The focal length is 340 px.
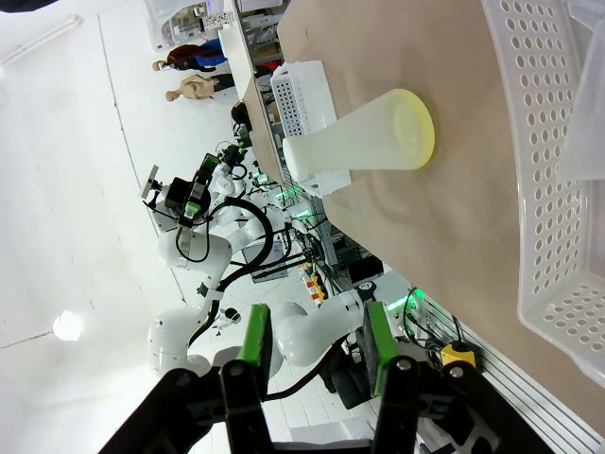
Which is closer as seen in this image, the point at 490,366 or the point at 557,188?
the point at 557,188

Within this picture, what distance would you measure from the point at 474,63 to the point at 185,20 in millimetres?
5062

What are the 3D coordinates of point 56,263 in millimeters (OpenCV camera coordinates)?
(-3562, 426, 3991)

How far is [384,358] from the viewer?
10.4 cm

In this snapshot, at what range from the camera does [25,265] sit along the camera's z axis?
378.4 centimetres

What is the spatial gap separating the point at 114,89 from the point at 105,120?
1.493ft

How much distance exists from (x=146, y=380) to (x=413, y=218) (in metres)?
4.737

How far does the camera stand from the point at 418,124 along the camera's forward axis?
1.259 ft

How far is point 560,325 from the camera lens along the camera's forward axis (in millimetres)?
186

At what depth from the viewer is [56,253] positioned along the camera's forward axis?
3969mm

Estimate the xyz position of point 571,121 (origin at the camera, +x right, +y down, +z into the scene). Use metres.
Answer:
(0.183, -0.077, 0.174)

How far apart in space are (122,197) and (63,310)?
1962 millimetres

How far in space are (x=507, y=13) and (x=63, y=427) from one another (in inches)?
193.25

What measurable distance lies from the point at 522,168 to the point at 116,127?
492.1cm

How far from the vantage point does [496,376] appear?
59.6 centimetres

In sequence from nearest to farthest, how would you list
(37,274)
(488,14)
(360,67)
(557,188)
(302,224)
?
(488,14), (557,188), (360,67), (302,224), (37,274)

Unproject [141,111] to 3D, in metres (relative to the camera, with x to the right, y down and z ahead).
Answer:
(-2.246, -1.684, 4.138)

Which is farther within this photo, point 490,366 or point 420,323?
point 420,323

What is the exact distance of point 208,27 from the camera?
157.4 cm

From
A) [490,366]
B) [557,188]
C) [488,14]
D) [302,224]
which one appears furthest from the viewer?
[302,224]

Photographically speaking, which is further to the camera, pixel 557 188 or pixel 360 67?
pixel 360 67

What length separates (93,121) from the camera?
3891mm

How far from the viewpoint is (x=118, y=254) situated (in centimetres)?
437.2
